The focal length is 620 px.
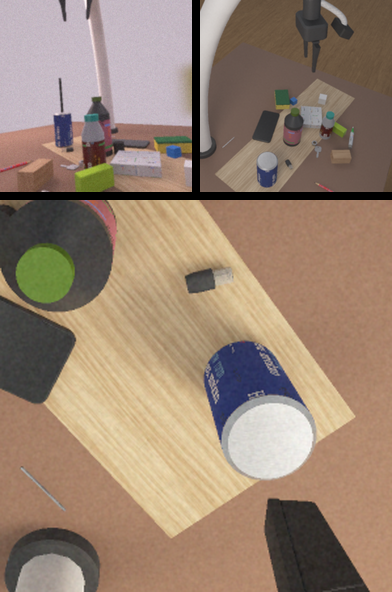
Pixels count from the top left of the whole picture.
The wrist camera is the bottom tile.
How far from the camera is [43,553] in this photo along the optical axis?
1.868ft

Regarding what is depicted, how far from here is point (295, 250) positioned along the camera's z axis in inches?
19.69

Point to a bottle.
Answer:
(60,247)

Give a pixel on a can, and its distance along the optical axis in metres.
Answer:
(257, 413), 0.417 metres

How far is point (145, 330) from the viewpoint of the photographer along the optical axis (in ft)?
1.683

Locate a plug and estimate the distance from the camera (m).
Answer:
[207,279], 0.488 m

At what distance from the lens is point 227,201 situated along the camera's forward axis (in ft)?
1.573

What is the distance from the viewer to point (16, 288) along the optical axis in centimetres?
36.5
